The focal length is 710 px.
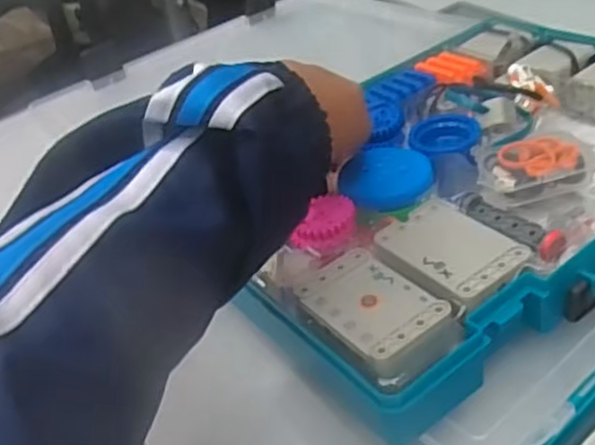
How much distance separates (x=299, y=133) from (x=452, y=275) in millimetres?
113

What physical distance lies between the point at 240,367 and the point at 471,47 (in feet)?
1.119

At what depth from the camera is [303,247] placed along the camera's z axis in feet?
1.376

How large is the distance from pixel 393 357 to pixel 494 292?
2.52 inches

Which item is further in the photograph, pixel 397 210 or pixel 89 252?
pixel 397 210

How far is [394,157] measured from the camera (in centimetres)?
46.6

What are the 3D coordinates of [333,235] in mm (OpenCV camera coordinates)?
(21, 8, 419)

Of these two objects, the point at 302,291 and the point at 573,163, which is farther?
the point at 573,163

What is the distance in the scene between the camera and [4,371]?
0.616ft

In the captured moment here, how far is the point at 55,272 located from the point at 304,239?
0.703ft

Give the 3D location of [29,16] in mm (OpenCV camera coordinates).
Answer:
(-921, -707, 2424)

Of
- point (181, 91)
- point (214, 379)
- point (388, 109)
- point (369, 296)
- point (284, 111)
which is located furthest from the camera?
point (388, 109)

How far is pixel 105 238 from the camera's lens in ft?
0.794

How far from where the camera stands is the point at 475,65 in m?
0.569

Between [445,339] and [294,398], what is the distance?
0.106 meters

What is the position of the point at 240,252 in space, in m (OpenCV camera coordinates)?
(-0.024, 0.013, 0.299)

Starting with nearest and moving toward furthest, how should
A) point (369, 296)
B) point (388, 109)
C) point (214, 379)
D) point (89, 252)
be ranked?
point (89, 252) → point (369, 296) → point (214, 379) → point (388, 109)

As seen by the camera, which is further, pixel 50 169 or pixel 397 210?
pixel 397 210

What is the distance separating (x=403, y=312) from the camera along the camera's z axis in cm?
35.5

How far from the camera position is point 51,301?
8.61 inches

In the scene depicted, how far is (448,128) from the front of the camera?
1.589 feet

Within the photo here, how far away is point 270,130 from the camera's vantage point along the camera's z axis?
0.294 meters

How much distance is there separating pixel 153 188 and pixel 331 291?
0.454 feet
